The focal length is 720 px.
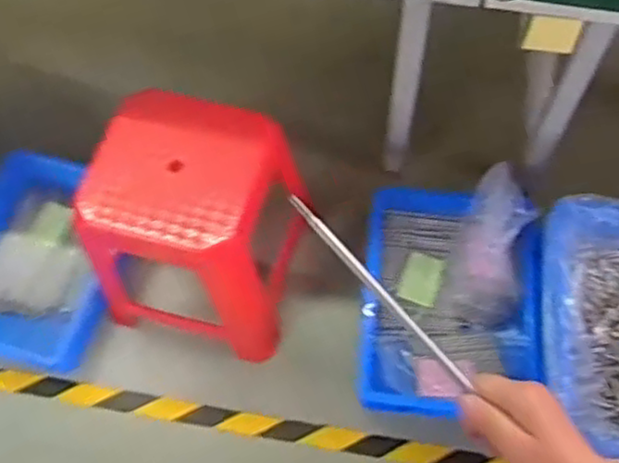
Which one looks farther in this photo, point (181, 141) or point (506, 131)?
point (506, 131)

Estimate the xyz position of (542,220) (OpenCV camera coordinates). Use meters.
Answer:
(0.382, -0.019, 1.166)

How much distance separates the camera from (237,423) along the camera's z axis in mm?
1309

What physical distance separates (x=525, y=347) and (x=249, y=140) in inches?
22.38

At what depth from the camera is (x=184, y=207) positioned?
109.2 centimetres

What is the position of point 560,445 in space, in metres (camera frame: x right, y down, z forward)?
(0.163, 0.138, 0.474)

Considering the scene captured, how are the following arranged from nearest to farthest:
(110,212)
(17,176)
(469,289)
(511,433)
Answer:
(511,433) < (110,212) < (469,289) < (17,176)

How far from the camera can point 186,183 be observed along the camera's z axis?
1104 mm

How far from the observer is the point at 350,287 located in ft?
4.705

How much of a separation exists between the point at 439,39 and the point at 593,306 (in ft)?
2.121

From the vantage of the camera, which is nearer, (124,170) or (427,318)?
(124,170)

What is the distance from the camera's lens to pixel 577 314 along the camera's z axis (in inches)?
43.69

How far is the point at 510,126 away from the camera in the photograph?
4.853 feet

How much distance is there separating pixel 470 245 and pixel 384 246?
0.165m

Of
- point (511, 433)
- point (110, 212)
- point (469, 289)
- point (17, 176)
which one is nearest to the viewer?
point (511, 433)

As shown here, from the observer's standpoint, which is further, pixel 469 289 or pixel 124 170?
pixel 469 289

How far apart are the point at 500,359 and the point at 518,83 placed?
552 millimetres

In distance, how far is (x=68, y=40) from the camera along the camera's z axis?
2072 millimetres

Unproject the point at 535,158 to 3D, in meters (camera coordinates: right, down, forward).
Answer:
(0.446, -0.145, 1.394)

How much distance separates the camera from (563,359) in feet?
3.502

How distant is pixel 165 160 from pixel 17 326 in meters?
0.522

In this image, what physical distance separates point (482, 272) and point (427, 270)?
102 mm

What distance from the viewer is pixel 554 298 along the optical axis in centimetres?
113.2
